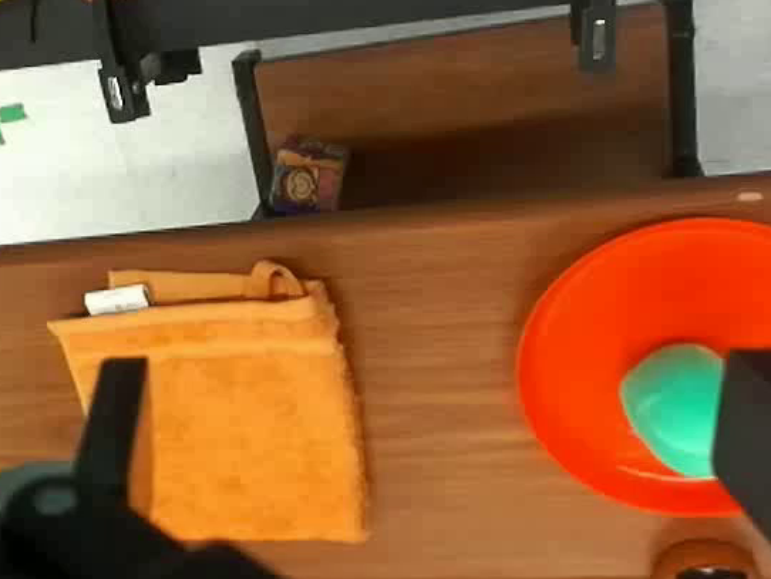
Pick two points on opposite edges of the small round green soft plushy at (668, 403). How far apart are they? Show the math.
Physical span: about 6.1 cm
Endpoints: (662, 461), (675, 345)
Span in the image = sqrt((675 - 662)^2 + (461 - 345)^2) = 117 px
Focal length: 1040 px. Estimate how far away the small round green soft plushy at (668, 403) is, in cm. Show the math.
Distance from the camera = focal length * physical span / span in the image = 1040 * 6.1 / 117 = 54.2 cm
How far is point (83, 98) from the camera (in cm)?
150.6
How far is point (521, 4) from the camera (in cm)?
56.4
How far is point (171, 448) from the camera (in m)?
0.670
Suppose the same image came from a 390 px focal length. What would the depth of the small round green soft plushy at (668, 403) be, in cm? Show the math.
Distance from the camera = focal length * physical span / span in the image = 390 * 6.1 / 117 = 20.3 cm
